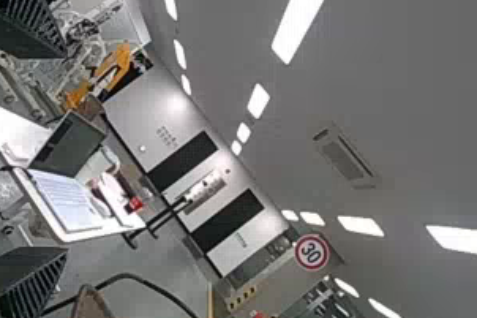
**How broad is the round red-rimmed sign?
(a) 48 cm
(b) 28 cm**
(a)

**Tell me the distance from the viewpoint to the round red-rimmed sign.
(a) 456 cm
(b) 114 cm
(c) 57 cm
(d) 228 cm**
(a)

